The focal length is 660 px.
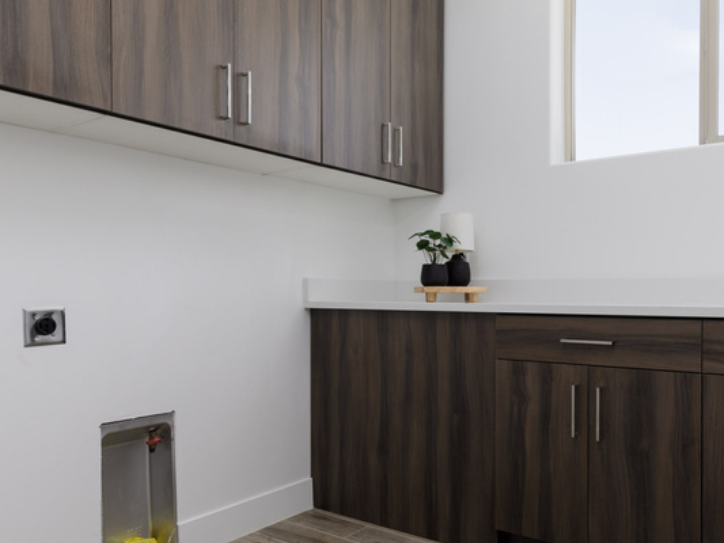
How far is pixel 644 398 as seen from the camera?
6.21ft

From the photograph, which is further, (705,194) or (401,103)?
(401,103)

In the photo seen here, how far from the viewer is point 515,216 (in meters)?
2.82

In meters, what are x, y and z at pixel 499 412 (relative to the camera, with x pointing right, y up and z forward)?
(0.47, -0.48, 2.22)

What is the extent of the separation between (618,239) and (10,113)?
207 cm

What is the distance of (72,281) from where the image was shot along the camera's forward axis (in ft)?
6.75

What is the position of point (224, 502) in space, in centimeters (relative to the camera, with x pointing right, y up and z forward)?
(-50, -85, 245)

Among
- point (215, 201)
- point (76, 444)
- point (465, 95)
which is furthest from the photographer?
point (465, 95)

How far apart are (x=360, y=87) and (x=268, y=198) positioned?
0.57m

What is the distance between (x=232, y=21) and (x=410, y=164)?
1.01 meters

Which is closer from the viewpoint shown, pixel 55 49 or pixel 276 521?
pixel 55 49

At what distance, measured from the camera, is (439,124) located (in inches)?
118

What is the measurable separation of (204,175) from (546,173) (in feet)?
4.50

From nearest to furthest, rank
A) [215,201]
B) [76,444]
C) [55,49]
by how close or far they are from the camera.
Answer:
[55,49] < [76,444] < [215,201]

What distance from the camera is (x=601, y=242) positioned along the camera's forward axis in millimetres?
2570

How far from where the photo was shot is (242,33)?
213cm

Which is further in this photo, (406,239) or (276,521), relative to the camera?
(406,239)

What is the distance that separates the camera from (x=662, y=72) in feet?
8.36

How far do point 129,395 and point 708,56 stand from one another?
240 cm

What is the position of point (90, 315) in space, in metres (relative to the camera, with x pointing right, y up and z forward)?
(-0.83, -0.14, 2.10)

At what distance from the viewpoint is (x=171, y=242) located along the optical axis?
7.66 ft

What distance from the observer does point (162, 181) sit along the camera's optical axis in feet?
7.59

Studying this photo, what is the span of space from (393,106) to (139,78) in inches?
45.9
